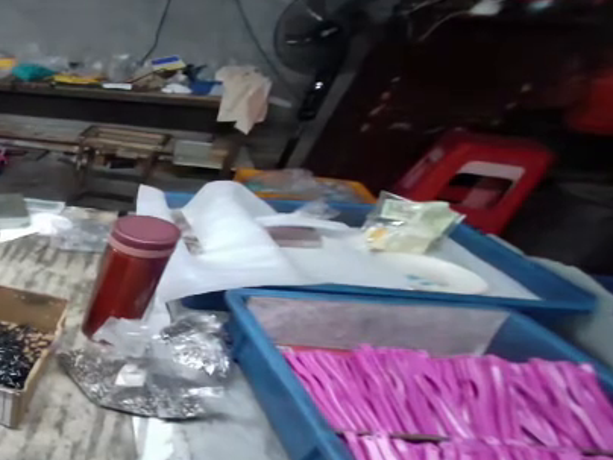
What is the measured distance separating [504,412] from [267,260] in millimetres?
262

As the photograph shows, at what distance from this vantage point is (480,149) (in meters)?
2.718

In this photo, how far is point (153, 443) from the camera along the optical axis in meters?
0.408

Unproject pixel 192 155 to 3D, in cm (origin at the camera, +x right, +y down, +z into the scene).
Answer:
(-50.9, -55.5, 283.0)

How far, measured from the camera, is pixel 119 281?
455 mm

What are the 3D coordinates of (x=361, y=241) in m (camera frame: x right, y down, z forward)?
(0.076, 0.023, 0.915)

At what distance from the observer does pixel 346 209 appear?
0.934m

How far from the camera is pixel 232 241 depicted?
0.723 metres

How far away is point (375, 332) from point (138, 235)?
0.334 meters

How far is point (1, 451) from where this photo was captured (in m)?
0.327

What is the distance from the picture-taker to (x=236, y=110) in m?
2.370

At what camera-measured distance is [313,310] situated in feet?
2.006

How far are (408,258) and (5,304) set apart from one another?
62.4 centimetres

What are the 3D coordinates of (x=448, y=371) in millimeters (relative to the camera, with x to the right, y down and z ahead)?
(107, 162, 549)

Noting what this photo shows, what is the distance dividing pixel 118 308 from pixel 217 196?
37.1 centimetres

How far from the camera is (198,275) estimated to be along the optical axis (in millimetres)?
582
